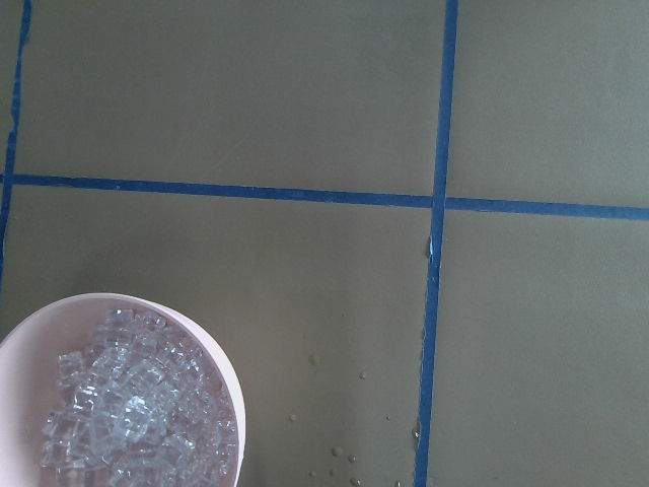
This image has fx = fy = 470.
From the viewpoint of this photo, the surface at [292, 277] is 410 mm away.
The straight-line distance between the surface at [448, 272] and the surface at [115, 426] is 298 mm.
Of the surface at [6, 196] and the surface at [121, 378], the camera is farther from the surface at [6, 196].
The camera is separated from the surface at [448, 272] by 393 mm.
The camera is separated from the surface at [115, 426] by 374 mm.
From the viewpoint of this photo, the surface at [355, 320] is 401 mm away.
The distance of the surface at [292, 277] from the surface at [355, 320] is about 66 mm.
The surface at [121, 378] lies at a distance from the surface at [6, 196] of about 222 mm.
